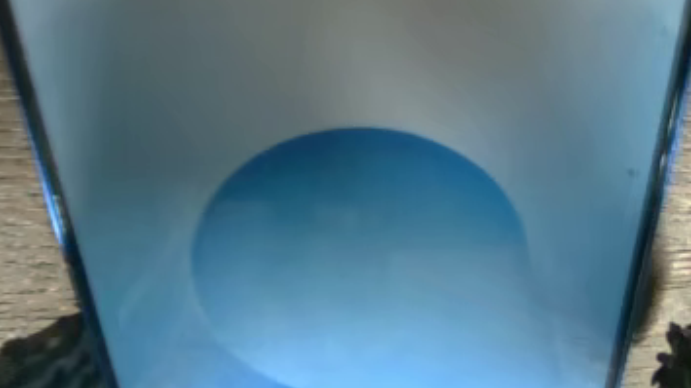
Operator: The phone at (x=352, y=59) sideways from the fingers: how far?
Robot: 4mm to the left
